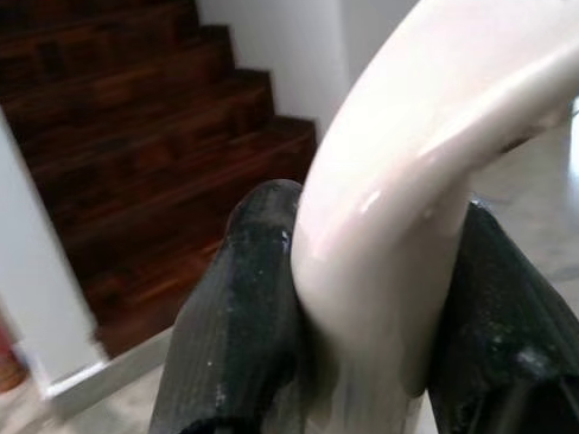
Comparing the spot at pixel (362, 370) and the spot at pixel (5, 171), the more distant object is the spot at pixel (5, 171).
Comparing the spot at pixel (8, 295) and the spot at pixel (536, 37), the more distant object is the spot at pixel (8, 295).
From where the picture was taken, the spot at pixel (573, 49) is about 7 cm away.
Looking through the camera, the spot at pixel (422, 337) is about 7 cm away.
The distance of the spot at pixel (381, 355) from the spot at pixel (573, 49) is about 5 cm.
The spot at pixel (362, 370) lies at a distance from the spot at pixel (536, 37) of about 6 cm.
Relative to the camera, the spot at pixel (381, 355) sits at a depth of 7 cm.
